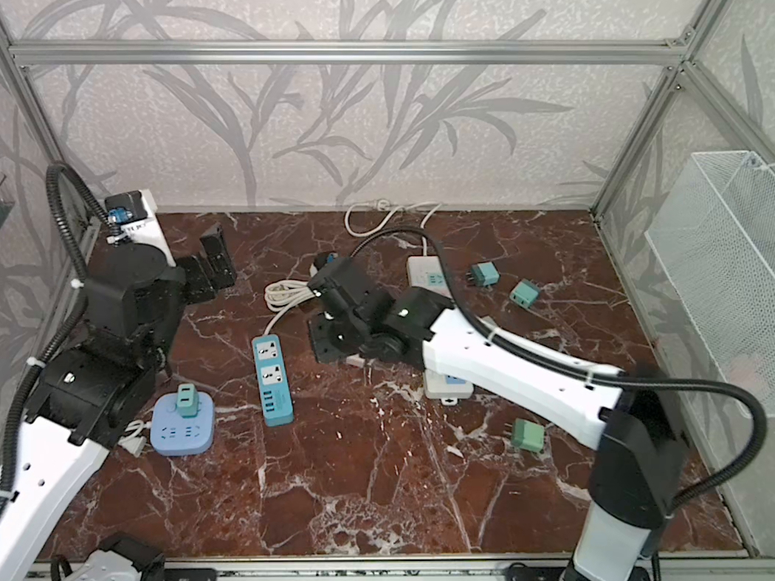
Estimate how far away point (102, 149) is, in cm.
115.8
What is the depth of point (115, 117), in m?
1.10
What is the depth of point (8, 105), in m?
1.01
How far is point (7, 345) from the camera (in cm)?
101.1
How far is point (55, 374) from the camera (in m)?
0.47
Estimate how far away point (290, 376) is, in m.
0.98
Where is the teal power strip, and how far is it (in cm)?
(278, 411), 91.1 cm
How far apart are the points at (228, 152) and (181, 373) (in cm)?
47.7
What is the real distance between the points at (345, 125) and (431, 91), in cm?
18.2
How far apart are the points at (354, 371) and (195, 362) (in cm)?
29.3
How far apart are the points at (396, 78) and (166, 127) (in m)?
0.48
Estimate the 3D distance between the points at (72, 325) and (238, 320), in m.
0.57
